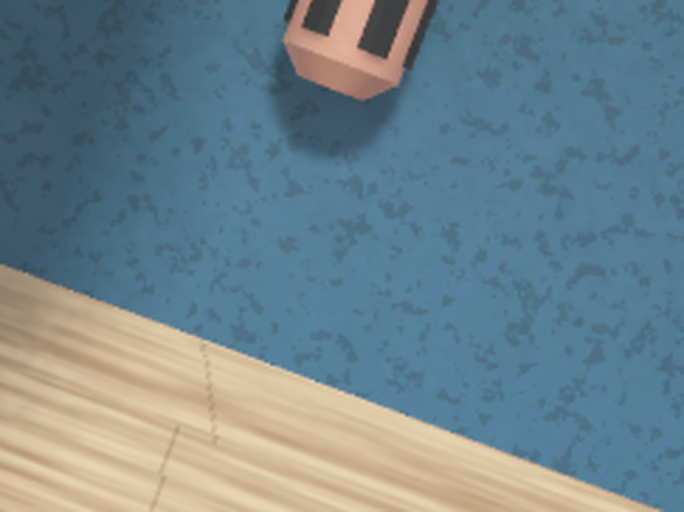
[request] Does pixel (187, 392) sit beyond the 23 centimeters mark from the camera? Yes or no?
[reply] No.
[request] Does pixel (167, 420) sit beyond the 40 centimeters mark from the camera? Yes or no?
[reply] No.
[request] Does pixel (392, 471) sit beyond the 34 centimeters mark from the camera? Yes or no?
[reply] No.
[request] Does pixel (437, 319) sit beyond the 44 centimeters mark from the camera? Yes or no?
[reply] No.
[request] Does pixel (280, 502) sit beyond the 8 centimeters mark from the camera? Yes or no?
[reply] Yes.
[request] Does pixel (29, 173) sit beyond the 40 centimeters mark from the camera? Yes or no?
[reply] No.
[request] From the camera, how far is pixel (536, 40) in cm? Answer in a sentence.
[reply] Pixel (536, 40) is at a depth of 17.5 centimeters.
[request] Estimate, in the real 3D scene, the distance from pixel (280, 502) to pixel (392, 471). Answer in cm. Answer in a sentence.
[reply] From pixel (280, 502) to pixel (392, 471) it is 1.4 centimeters.
